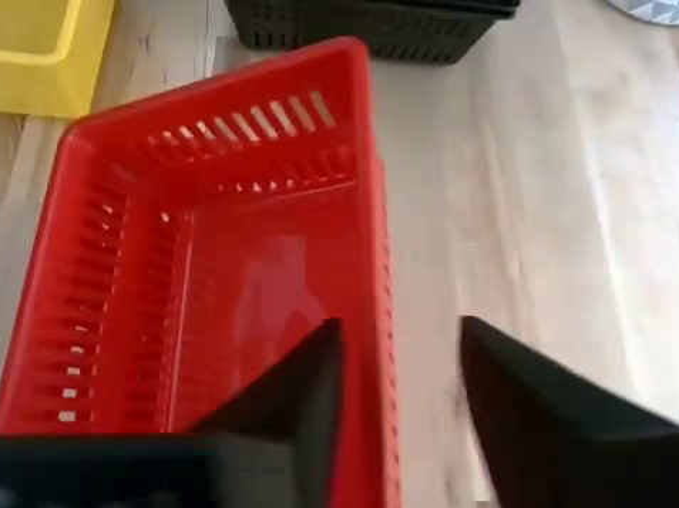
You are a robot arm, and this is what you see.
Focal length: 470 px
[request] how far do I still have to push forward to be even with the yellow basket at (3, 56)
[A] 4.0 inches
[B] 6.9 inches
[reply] [A] 4.0 inches
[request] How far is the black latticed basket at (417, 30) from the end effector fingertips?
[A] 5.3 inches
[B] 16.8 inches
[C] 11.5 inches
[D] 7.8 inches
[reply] [D] 7.8 inches
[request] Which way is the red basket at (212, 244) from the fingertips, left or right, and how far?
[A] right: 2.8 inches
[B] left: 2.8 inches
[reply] [B] left: 2.8 inches
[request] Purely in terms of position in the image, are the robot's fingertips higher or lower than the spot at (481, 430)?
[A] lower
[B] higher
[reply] [B] higher
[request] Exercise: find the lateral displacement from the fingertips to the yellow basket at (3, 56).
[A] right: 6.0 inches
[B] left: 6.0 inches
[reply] [B] left: 6.0 inches
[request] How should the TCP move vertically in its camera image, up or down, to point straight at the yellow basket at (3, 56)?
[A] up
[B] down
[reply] [A] up
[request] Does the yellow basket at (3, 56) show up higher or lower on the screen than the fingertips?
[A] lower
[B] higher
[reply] [B] higher
